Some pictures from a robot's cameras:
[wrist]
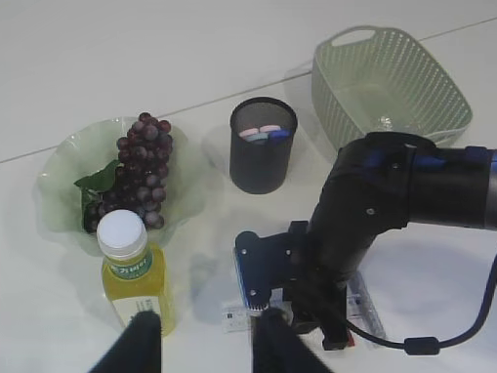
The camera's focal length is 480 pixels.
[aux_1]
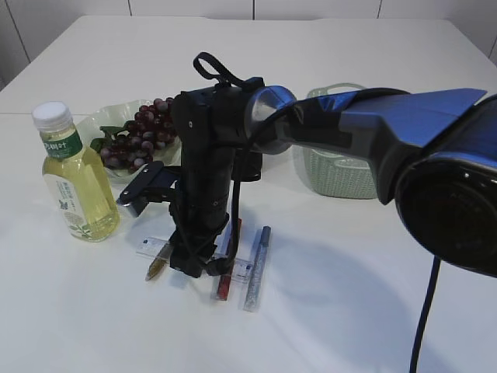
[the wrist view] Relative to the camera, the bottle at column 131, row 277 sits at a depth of 17 inches.
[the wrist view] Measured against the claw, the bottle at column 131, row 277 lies left.
